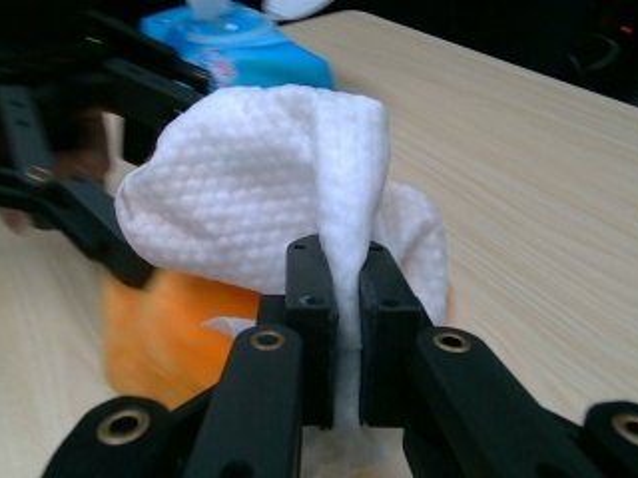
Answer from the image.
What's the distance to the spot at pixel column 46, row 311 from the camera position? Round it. Somewhere near 24 centimeters.
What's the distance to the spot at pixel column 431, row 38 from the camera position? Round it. Somewhere near 58 centimeters.
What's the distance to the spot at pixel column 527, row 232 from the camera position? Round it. Somewhere near 31 centimeters.
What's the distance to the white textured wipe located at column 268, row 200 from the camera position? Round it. Somewhere near 11 centimeters.
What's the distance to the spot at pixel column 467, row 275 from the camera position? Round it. Somewhere near 27 centimeters.
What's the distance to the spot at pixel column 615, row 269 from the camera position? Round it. Somewhere near 28 centimeters.
